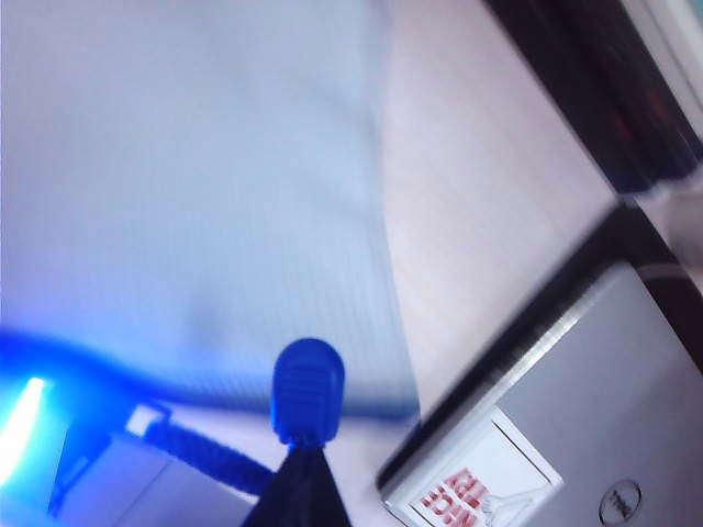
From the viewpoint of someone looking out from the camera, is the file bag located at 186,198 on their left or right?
Left.
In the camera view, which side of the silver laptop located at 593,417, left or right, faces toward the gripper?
Left.
